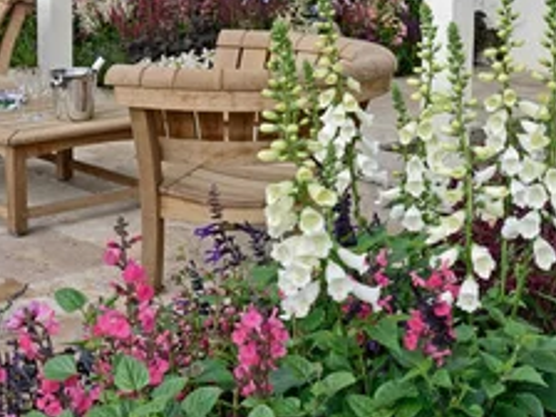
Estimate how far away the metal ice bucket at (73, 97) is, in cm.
543.8
